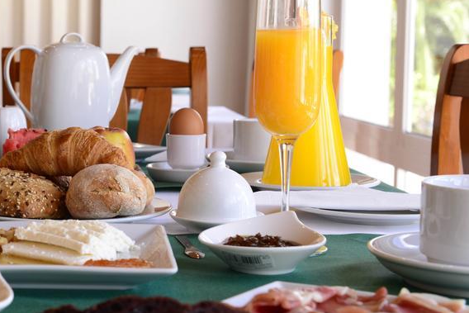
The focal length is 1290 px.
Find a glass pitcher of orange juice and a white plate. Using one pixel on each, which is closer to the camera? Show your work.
Glass pitcher of orange juice: at (319, 138), depth ≈ 124.5 cm
White plate: at (82, 273), depth ≈ 81.2 cm
Comparison: 81.2 < 124.5
Closer: white plate
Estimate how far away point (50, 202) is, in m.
1.049
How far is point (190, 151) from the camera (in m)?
1.360
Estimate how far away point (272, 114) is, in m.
1.058
